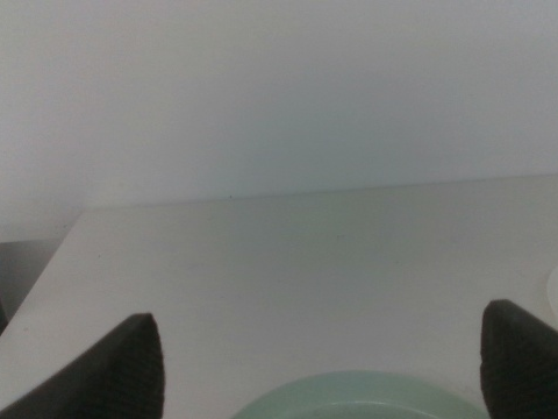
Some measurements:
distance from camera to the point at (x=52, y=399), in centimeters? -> 8.4 cm
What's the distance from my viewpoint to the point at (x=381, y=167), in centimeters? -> 64.4 cm
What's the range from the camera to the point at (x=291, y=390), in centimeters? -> 34.8 cm
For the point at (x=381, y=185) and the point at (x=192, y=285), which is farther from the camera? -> the point at (x=381, y=185)
